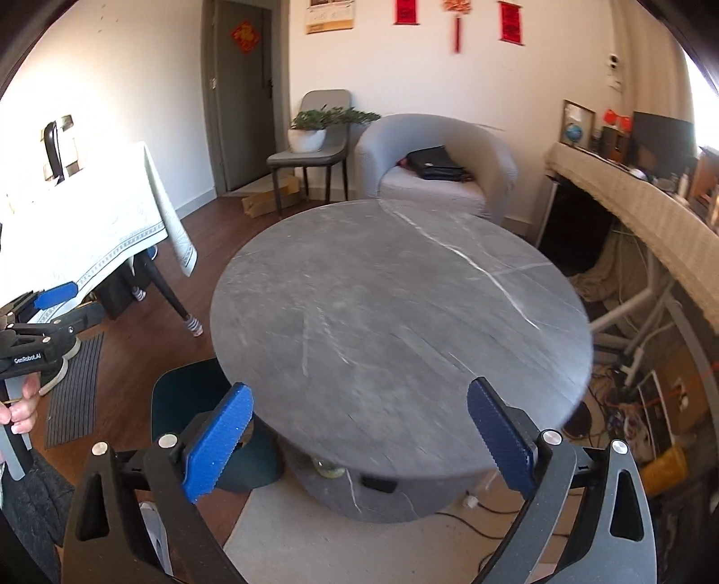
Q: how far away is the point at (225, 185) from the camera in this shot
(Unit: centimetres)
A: Close to 222 cm.
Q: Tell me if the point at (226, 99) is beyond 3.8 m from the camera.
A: Nope
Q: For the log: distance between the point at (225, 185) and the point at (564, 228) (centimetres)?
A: It comes to 272 cm.
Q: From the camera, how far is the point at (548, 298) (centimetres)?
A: 30 cm.
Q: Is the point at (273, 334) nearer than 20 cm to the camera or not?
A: Nope
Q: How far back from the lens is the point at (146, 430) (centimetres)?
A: Roughly 62 cm.
